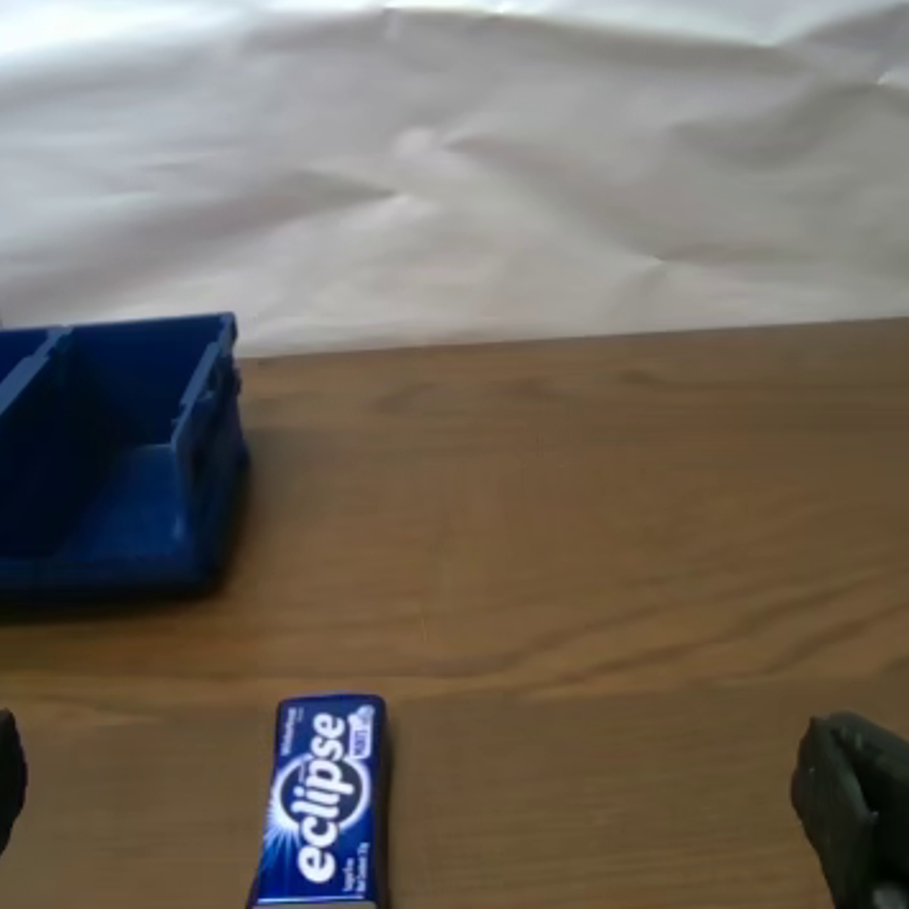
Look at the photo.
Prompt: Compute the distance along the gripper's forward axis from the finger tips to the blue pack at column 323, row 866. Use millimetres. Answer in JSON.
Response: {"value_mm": 82}

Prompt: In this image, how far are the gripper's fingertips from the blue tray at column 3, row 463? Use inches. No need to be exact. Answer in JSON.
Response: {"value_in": 13}

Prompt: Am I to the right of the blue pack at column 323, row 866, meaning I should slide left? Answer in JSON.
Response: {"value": true}

